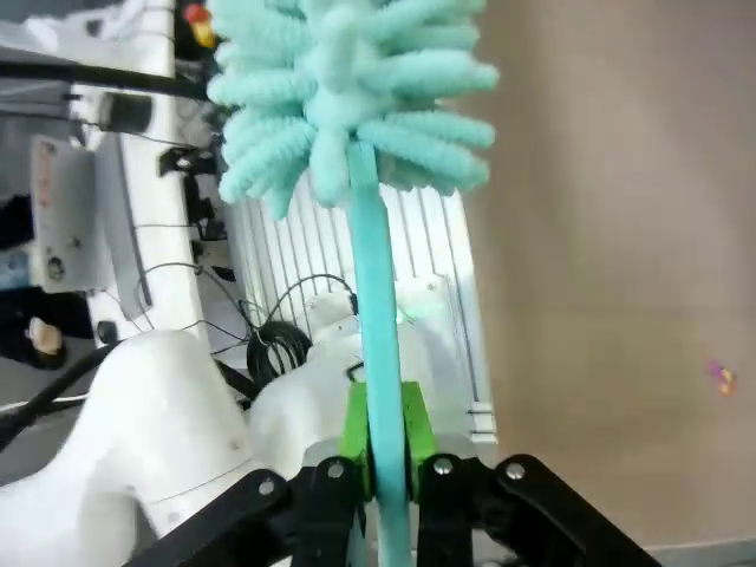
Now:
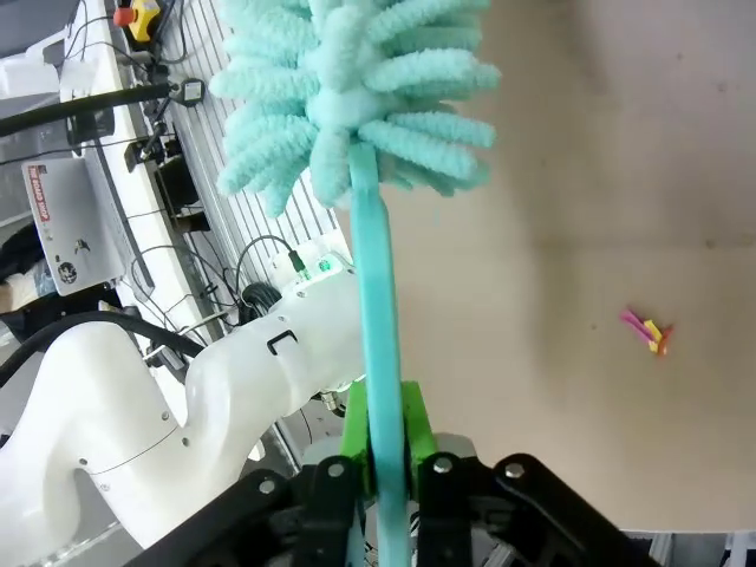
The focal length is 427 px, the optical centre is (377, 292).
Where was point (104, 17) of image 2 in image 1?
[170, 9]
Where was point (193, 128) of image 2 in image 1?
hidden
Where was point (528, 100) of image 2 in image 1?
[671, 203]
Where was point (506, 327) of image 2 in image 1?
[617, 375]
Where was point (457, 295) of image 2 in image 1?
[579, 347]
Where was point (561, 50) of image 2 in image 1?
[700, 172]
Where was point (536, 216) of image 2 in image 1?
[661, 288]
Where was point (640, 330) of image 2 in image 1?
[718, 375]
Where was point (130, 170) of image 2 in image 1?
[160, 175]
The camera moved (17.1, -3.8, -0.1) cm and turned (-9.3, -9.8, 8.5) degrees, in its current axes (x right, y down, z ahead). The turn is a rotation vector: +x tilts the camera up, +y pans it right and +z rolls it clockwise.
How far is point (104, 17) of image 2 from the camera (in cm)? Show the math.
Same point in image 1: (170, 9)
Lens distortion: too large to triangulate
Depth by eye ≈ 63.8 cm
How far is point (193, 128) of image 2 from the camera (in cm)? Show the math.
Same point in image 1: hidden, so can't triangulate
Depth by eye ≈ 71.4 cm
